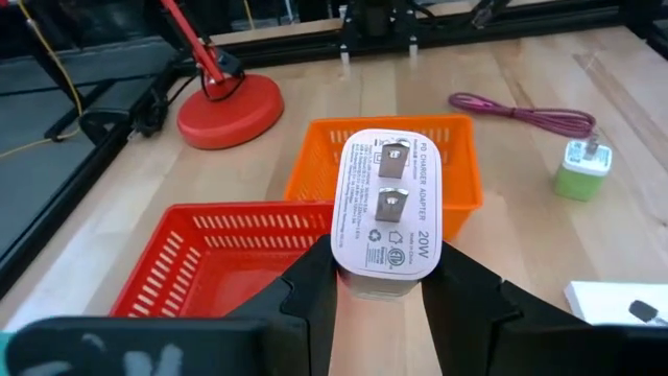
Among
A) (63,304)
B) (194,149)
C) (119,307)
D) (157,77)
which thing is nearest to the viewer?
(119,307)

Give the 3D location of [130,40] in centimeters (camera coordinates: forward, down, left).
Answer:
(305.8, -138.3, 188.4)

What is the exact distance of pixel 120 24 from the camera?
2.96m

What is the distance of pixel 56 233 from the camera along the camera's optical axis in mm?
373

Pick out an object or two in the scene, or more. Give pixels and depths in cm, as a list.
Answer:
- white charger adapter (388, 201): 8.4 cm
- small green-white charger (582, 170): 27.4 cm

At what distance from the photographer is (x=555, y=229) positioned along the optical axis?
0.28m

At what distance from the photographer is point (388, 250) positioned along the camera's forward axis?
0.09 m

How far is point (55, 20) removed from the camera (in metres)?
3.01

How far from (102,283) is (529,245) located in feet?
1.25

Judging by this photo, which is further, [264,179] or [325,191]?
[264,179]

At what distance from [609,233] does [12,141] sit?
310.1 cm

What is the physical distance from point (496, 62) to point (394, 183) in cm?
46.3

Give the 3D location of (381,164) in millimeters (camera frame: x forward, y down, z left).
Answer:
(91, -7, -12)

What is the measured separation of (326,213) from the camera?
10.43 inches

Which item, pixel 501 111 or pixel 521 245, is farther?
pixel 501 111

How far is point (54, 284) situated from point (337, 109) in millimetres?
362

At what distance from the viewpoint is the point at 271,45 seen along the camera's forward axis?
58.8cm

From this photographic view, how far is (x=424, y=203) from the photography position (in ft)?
0.29
